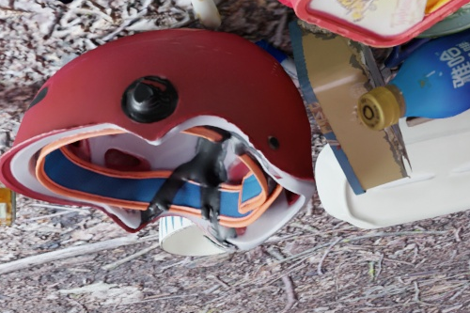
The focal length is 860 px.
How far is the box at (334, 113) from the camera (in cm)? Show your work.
Opposite edges: (296, 19), (361, 194)
Actual size ≈ 16.1 cm
Apparent size = sqrt((361 - 296)^2 + (194 - 19)^2) = 187 px
Depth = focal length * actual size / apparent size = 860 * 16.1 / 187 = 74.0 cm
